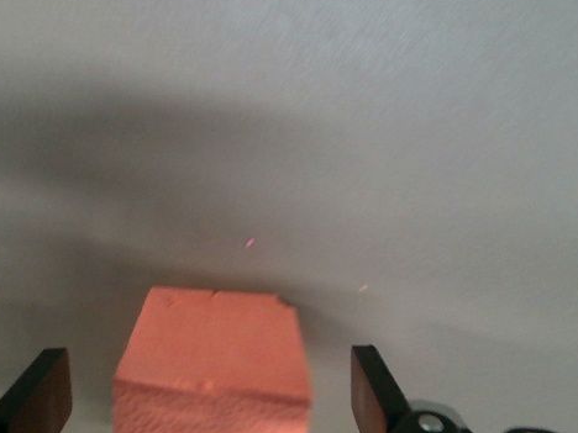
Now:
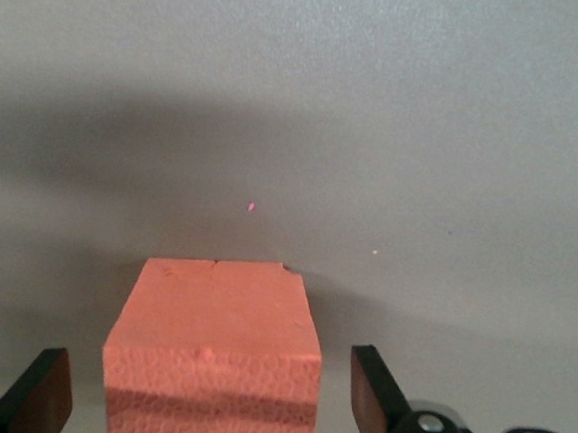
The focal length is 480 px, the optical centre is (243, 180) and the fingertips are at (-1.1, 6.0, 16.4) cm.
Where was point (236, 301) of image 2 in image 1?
[234, 334]
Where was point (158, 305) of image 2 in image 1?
[162, 336]
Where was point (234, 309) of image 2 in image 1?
[232, 342]
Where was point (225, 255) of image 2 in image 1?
[223, 284]
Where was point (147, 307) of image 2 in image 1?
[152, 338]
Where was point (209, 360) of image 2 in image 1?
[211, 393]
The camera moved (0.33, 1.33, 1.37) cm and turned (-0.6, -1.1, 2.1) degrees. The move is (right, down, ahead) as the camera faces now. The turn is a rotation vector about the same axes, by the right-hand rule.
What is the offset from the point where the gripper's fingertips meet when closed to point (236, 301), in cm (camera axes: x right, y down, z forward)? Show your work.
In image 1: (234, 334)
Lens distortion: small
With the camera's turn undone = (234, 334) rotated by (0.6, 1.1, -2.1) degrees = (249, 329)
Shift in y = 329 - 301 = 28 px
Pixels from centre = 329 - 180 = 149 px
Depth = (focal length · move down - pixels from centre · move ahead) / shift = (480 · 1.33 - 149 · 1.37) / 28 = (638.4 - 204.13) / 28 = 434.27 / 28 = 15.5 cm
Right of the camera = (x - centre x) · depth / focal length = (236 - 243) · 15.5 / 480 = -0.2 cm
Down from the camera = (y - centre y) · depth / focal length = (301 - 180) · 15.5 / 480 = 3.9 cm
From the fingertips = (right, down, depth) - fingertips = (-0.2, 3.9, 15.5) - (-1.1, 6.0, 16.4) = (0.9, -2.1, -0.9) cm
Would closing now pinch that exact spot? no
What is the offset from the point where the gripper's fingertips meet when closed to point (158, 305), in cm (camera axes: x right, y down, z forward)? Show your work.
In image 1: (162, 336)
Lens distortion: small
With the camera's turn undone = (162, 336) rotated by (0.6, 1.1, -2.1) degrees = (177, 333)
Shift in y = 333 - 305 = 28 px
Pixels from centre = 333 - 180 = 153 px
Depth = (focal length · move down - pixels from centre · move ahead) / shift = (480 · 1.33 - 153 · 1.37) / 28 = (638.4 - 209.61) / 28 = 428.79 / 28 = 15.3 cm
Right of the camera = (x - centre x) · depth / focal length = (158 - 243) · 15.3 / 480 = -2.7 cm
Down from the camera = (y - centre y) · depth / focal length = (305 - 180) · 15.3 / 480 = 4.0 cm
From the fingertips = (right, down, depth) - fingertips = (-2.7, 4.0, 15.3) - (-1.1, 6.0, 16.4) = (-1.6, -2.0, -1.1) cm
Would closing now pinch that exact spot? no
